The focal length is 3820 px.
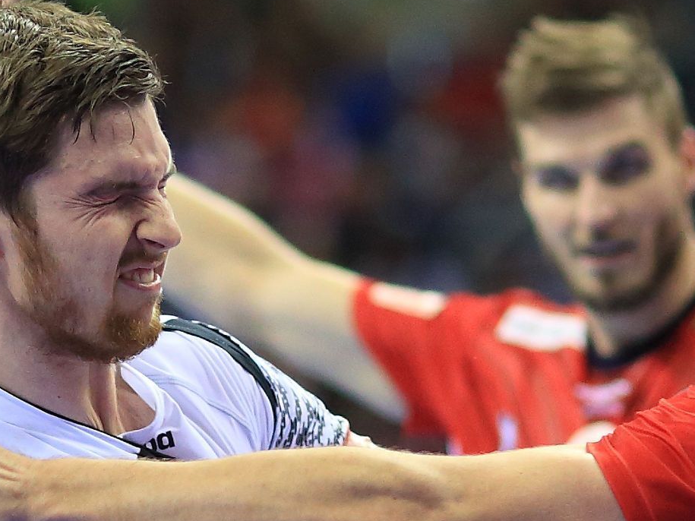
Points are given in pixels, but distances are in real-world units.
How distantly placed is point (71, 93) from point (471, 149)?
17.1 meters

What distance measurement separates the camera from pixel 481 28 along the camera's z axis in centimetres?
2650

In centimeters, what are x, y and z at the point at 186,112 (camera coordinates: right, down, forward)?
(-109, -101, 2596)

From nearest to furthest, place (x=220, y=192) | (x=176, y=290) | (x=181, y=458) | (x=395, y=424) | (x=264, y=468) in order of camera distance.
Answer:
(x=264, y=468)
(x=181, y=458)
(x=176, y=290)
(x=395, y=424)
(x=220, y=192)

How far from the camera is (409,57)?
25922 millimetres

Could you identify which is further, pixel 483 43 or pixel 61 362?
pixel 483 43

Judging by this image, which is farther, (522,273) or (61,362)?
(522,273)

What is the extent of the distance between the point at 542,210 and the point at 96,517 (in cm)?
521

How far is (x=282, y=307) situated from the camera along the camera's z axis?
11452 mm

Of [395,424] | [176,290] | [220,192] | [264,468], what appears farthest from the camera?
[220,192]

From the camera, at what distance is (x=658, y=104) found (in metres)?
10.6

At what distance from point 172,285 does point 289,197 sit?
39.2ft

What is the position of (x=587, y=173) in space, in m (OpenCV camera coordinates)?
(0.65, -0.23, 10.34)

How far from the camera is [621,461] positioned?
231 inches

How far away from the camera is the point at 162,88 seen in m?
6.54

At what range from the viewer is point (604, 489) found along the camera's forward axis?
5828 millimetres

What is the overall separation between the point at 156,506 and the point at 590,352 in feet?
16.5

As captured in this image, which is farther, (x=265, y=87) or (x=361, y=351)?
(x=265, y=87)

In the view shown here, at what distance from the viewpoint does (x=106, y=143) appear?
6.21 metres

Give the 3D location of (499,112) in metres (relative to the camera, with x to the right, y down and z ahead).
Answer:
(0.97, -0.95, 24.53)

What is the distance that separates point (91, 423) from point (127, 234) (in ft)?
1.37

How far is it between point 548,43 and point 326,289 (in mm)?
1137

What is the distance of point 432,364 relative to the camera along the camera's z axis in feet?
36.4
